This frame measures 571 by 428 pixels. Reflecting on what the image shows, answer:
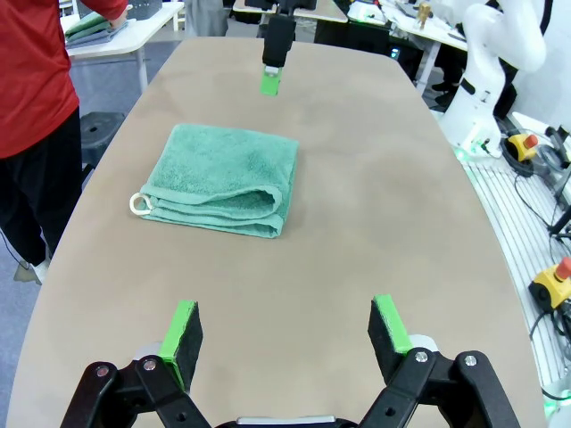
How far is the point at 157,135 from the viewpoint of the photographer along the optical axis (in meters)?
0.48

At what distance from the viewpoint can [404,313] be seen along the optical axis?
12.89 inches

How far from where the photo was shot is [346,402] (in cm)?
26.2

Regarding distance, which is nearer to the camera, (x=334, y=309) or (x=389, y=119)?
(x=334, y=309)

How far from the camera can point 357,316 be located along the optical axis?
32.0 centimetres

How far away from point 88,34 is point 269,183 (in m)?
0.82

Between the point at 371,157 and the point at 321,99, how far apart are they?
18.1 centimetres

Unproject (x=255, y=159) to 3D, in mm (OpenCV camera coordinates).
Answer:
(-39, -83, 436)

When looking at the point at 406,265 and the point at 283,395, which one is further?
the point at 406,265

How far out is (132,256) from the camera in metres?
0.34

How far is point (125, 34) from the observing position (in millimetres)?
821

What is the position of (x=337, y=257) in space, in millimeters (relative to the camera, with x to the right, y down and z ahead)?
(62, 43, 367)

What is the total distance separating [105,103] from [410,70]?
253.4 cm

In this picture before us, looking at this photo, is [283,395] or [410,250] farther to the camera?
[410,250]

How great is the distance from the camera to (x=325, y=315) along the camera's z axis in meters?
0.32

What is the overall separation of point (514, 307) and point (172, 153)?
505 millimetres

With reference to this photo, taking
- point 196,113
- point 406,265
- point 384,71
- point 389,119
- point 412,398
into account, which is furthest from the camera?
point 384,71

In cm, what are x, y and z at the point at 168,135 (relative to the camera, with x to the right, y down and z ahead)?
(-18.3, -13.2, 47.9)

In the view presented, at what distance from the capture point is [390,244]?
1.270ft

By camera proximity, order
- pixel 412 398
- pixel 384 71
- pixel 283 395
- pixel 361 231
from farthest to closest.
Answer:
pixel 384 71 → pixel 361 231 → pixel 283 395 → pixel 412 398

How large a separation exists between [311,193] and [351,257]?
0.11 m

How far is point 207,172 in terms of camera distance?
415mm

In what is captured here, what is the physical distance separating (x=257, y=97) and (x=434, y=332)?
48.9 cm
